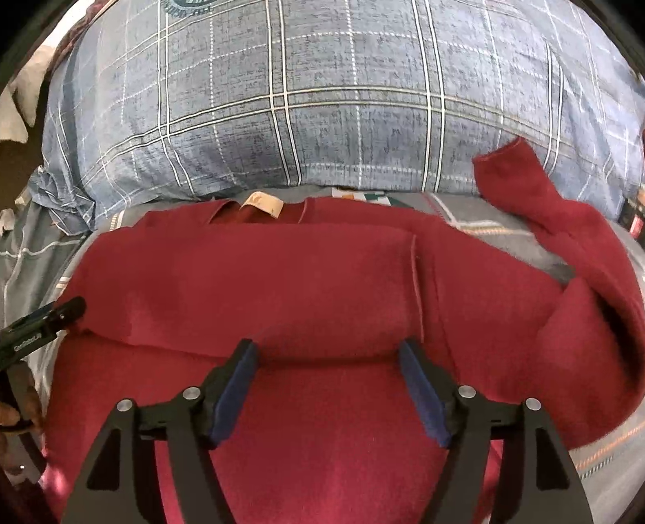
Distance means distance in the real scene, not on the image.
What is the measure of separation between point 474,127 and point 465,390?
238 mm

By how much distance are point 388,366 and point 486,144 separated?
233mm

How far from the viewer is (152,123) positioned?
0.736 ft

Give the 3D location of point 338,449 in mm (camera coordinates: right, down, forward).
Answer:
(7, 81, 86)

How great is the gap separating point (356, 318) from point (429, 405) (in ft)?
0.185

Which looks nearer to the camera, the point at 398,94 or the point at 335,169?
the point at 398,94

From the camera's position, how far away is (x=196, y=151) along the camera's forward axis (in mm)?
247

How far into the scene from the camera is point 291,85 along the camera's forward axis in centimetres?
20.0

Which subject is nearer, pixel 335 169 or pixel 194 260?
pixel 194 260

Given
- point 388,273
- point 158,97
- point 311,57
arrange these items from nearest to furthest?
point 388,273 < point 311,57 < point 158,97

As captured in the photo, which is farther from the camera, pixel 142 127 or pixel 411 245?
pixel 142 127

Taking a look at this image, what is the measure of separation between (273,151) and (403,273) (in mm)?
192

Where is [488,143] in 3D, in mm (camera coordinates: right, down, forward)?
(168, -122, 193)

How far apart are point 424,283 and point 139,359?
180 millimetres

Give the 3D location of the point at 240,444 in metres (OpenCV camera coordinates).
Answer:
(-0.037, 0.081, 0.085)

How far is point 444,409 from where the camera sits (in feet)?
0.205

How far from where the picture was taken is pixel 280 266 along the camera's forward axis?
13.8 cm

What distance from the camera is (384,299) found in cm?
12.4

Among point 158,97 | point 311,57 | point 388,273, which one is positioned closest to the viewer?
point 388,273

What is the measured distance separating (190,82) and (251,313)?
0.268 metres

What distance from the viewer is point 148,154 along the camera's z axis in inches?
9.69

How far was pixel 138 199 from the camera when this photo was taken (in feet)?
0.935

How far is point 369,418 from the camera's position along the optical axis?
3.72 inches
